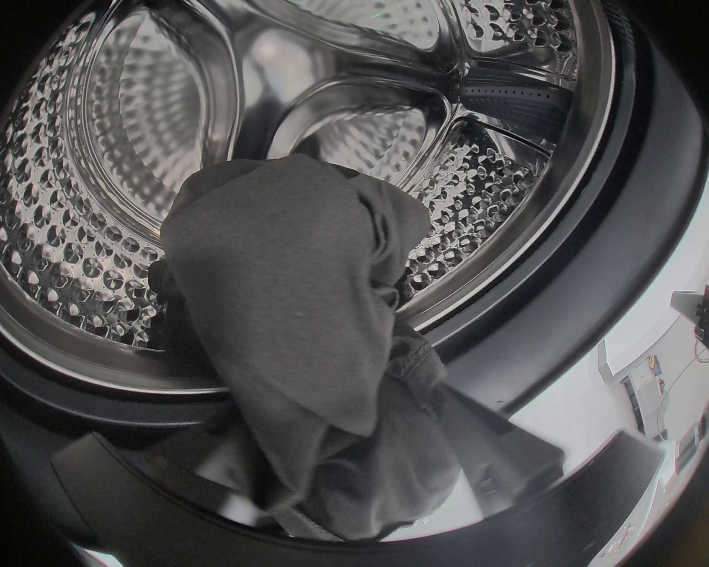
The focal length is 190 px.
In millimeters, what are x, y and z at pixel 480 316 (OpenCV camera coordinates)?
(82, 22, 110)

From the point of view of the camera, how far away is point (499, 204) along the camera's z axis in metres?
0.191

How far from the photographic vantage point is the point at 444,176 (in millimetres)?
252

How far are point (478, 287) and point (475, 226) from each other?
0.148 metres

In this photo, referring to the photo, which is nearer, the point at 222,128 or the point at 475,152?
the point at 222,128

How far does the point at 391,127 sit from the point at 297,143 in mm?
140

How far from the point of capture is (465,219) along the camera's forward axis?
0.749ft

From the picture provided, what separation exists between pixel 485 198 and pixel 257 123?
0.275 m

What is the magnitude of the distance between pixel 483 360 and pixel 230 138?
0.942ft

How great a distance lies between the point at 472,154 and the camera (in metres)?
0.213

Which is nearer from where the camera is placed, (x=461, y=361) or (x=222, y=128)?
(x=461, y=361)

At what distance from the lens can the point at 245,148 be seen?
0.153 meters

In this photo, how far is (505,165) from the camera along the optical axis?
0.583 feet

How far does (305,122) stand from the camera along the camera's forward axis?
162 mm

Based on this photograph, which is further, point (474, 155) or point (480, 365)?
point (474, 155)

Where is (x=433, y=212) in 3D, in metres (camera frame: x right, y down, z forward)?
(0.120, -0.106, 0.266)

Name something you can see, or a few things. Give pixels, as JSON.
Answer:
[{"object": "dark garment", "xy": [296, 310]}]

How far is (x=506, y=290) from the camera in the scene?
0.343 ft
